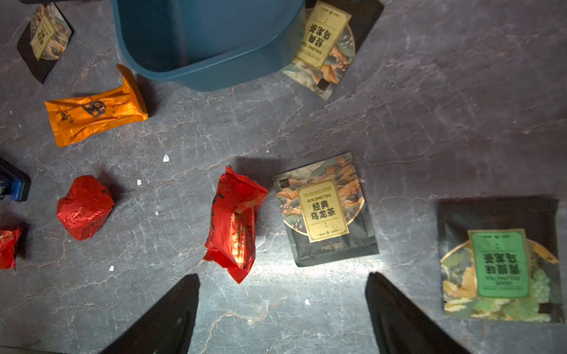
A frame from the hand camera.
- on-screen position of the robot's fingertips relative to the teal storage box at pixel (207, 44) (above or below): below
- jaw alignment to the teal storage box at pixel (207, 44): 3 inches left / 4 inches up
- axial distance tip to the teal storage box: 7 inches
